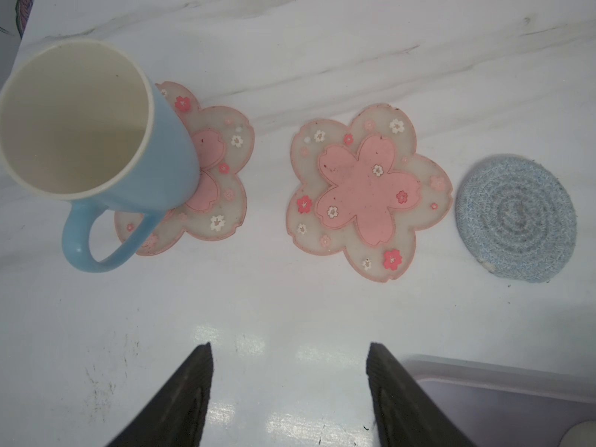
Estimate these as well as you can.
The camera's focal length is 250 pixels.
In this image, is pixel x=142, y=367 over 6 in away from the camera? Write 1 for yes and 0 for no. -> 1
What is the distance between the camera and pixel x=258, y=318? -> 22.1 cm
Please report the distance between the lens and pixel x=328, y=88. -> 24.5 cm
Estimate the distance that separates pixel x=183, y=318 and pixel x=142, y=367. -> 5.0 cm
